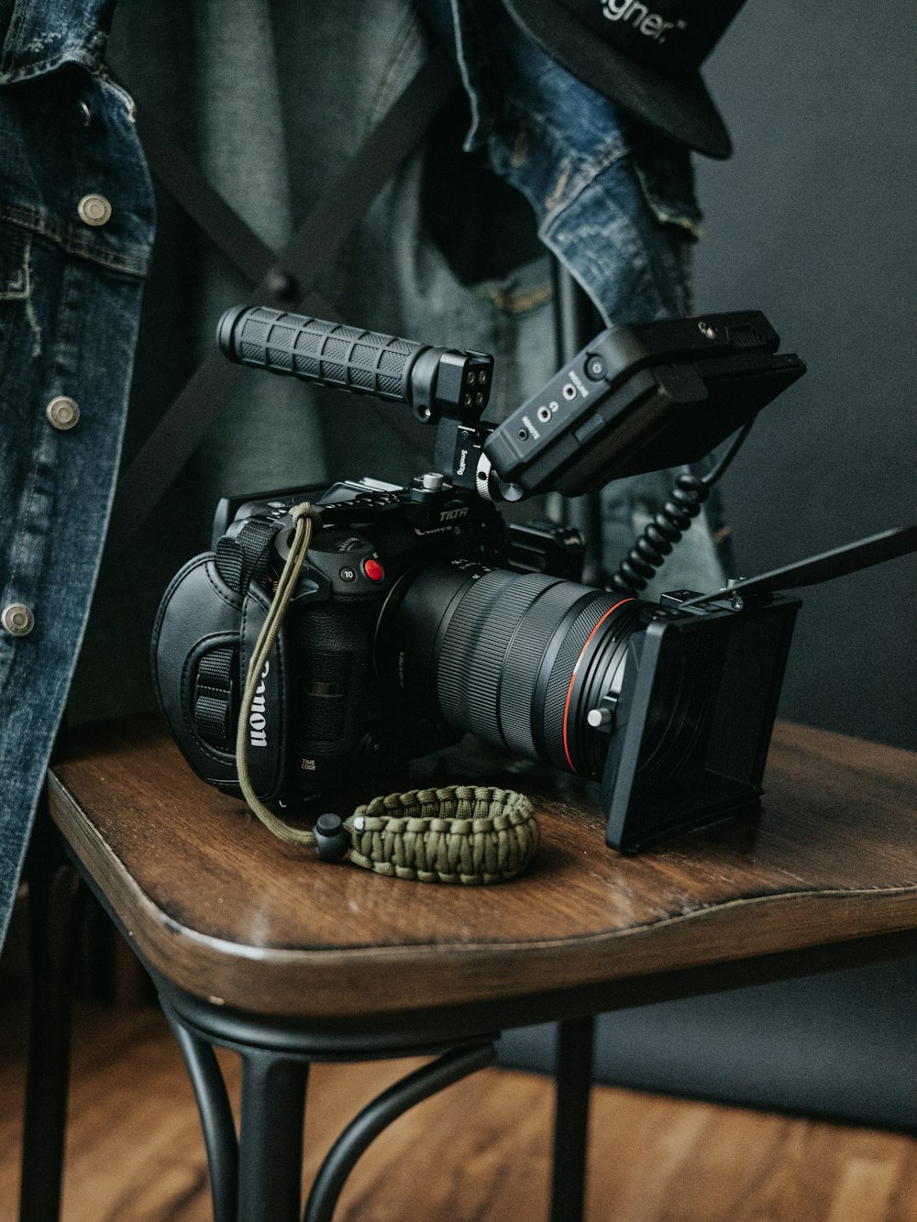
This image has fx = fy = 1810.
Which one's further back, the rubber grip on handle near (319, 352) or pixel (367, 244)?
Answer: pixel (367, 244)
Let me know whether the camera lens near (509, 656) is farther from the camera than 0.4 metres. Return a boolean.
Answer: true
